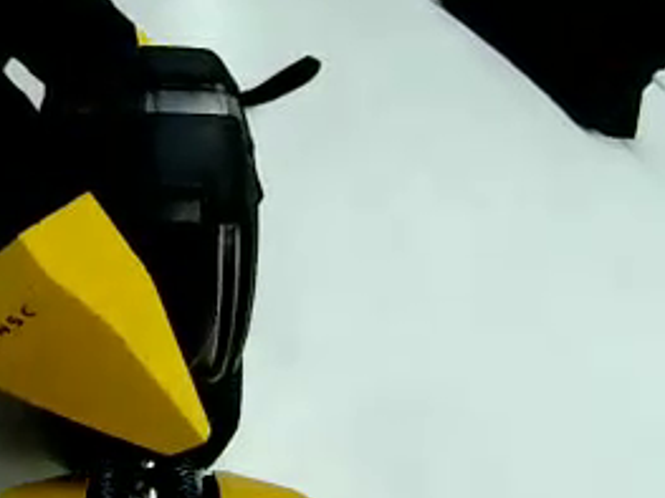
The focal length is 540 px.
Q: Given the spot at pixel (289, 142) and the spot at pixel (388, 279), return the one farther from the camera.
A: the spot at pixel (289, 142)
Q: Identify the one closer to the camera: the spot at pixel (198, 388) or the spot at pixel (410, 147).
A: the spot at pixel (198, 388)
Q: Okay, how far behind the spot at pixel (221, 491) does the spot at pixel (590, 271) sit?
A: ~15.1 cm
